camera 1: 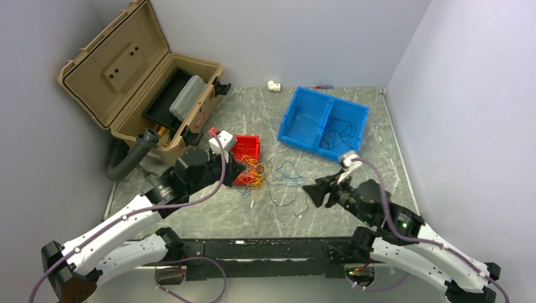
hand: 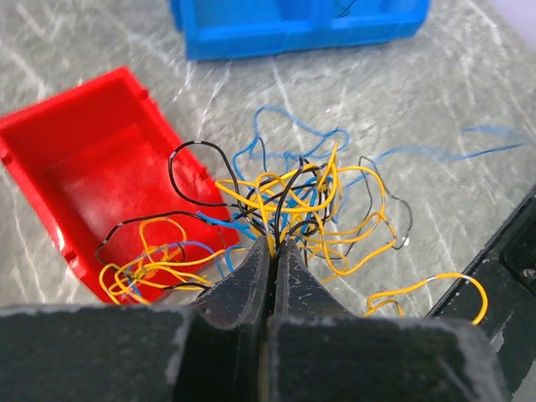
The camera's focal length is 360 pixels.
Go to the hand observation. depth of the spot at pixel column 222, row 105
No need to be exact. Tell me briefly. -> Estimated at 0.42 metres.
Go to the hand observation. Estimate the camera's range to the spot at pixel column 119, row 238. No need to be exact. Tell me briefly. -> Roughly 0.35 metres.
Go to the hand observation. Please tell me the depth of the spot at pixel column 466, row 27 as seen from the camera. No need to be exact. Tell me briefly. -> Somewhere near 0.54 metres.
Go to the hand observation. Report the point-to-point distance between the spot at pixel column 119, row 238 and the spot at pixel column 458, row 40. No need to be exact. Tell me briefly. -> I get 0.55 metres.
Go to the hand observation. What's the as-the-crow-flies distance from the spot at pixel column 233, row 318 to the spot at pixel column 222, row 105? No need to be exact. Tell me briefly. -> Straight line: 0.37 metres.
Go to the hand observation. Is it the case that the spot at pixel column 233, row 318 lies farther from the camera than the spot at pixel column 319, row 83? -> No.
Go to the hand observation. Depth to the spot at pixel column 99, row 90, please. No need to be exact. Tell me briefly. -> Around 0.32 metres.
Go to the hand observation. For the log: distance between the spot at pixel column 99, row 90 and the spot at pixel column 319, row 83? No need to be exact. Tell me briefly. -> Close to 0.25 metres.
